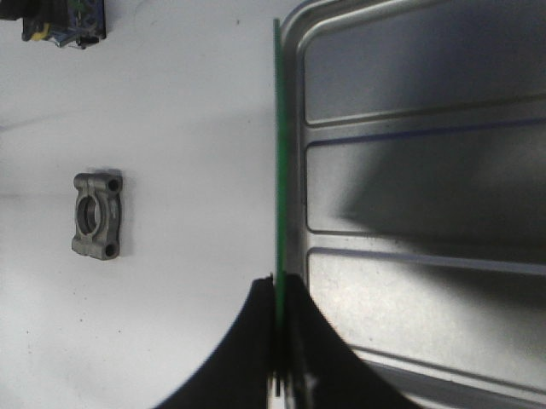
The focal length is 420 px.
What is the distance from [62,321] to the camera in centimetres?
31.7

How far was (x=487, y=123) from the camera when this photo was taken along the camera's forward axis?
0.137 meters

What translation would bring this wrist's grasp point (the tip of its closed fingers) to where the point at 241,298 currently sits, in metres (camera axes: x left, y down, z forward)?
(0.017, 0.019, 0.090)

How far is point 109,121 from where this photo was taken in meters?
0.274

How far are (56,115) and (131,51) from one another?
0.327ft

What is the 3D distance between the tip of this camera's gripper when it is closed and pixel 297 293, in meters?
0.018

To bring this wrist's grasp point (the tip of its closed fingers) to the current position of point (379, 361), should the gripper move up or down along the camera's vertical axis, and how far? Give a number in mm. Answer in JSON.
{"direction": "down", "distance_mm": 31}

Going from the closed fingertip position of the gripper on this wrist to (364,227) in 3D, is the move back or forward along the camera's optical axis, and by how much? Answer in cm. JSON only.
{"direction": "forward", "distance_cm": 4.6}

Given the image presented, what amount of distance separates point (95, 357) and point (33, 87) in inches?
8.48

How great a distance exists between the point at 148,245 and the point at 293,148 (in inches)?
4.72

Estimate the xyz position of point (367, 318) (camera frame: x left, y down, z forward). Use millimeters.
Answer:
(-37, 48, 163)

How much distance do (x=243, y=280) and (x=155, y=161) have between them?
91mm

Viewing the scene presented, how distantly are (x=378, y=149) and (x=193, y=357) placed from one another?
150 millimetres

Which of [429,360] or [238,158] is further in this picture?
[238,158]

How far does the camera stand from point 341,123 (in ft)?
0.552

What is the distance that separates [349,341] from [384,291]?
0.087ft

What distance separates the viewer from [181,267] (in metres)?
0.234

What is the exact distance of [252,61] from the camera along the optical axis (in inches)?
7.87

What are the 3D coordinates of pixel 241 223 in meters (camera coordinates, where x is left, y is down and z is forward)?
(0.014, 0.014, 0.205)

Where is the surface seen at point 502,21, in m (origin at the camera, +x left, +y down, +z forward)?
(-0.074, -0.055, 0.135)

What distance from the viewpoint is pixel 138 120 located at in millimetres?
255

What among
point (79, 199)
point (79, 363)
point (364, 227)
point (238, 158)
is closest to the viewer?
point (364, 227)

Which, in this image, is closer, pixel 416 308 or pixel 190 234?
pixel 416 308

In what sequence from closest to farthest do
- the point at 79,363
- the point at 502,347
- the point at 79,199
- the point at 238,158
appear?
the point at 502,347
the point at 238,158
the point at 79,199
the point at 79,363

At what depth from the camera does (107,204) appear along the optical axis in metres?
0.260

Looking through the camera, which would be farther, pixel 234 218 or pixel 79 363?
pixel 79 363

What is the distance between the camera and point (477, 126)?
0.454 ft
